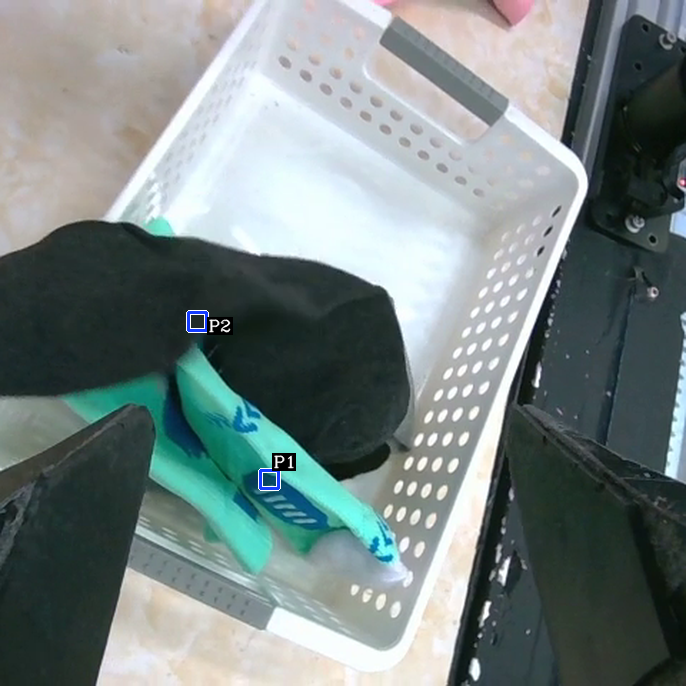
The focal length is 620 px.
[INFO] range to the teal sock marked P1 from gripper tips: 0.124 metres.
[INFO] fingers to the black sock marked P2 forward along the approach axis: 0.080 metres.
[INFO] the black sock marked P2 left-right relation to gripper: Left.
